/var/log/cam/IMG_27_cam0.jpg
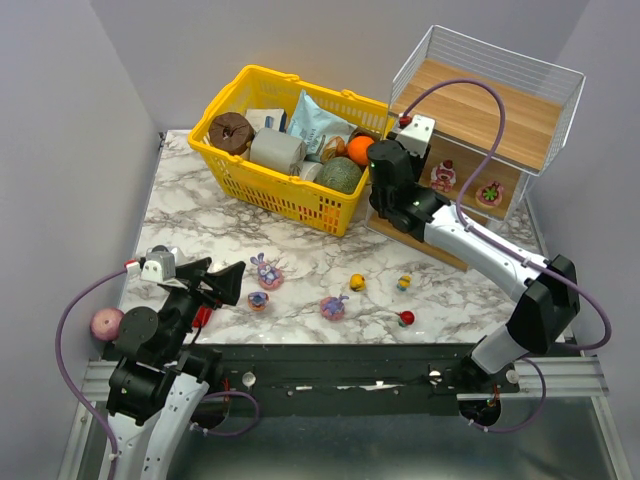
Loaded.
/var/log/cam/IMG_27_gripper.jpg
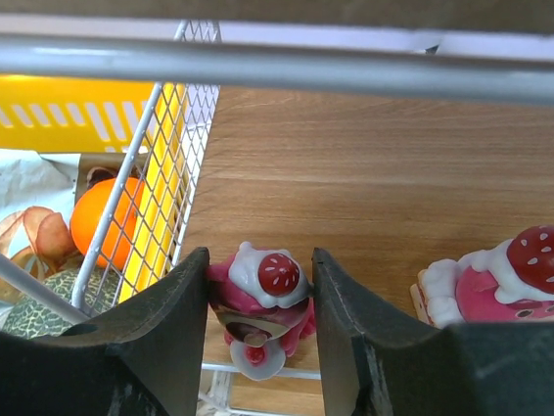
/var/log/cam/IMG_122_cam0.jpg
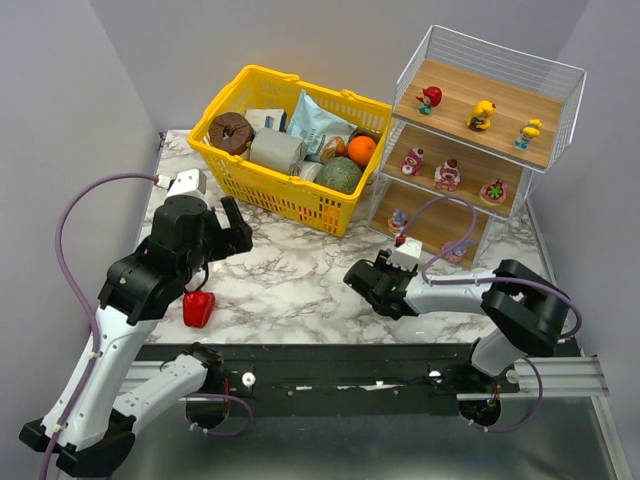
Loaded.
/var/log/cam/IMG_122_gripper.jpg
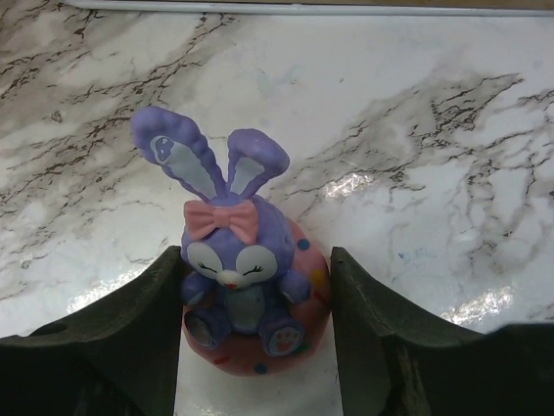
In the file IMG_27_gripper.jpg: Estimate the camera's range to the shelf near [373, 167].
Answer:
approximately 21.5cm
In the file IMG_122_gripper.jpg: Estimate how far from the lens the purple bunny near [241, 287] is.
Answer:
approximately 11.7cm
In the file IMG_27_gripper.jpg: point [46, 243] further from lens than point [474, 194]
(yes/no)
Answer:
yes
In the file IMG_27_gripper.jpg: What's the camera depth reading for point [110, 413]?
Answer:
approximately 6.2cm
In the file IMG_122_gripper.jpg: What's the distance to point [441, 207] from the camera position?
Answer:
approximately 15.9cm
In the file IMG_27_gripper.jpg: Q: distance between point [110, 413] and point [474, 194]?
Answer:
approximately 19.7cm
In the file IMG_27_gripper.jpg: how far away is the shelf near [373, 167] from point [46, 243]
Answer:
approximately 25.9cm
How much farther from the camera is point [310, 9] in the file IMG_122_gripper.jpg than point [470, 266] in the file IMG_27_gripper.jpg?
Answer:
3.4cm
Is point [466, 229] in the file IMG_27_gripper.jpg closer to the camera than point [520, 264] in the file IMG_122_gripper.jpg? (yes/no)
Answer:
no
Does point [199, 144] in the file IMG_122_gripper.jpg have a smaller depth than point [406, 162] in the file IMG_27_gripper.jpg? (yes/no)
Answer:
yes
